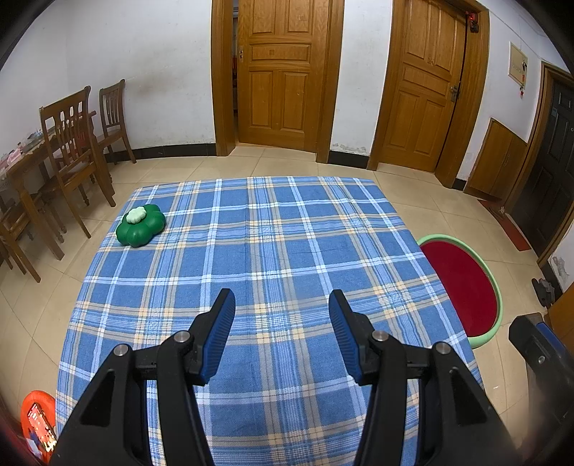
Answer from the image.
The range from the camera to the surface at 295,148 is 1.96 metres.
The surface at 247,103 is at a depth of 1.76 metres.
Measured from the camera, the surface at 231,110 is 1.71 metres away.
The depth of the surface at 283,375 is 0.19 metres.
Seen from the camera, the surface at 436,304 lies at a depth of 0.24 metres.
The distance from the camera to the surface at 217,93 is 1.44 metres.
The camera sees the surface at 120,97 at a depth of 1.31 metres.
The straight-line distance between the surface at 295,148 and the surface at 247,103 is 0.64 metres.
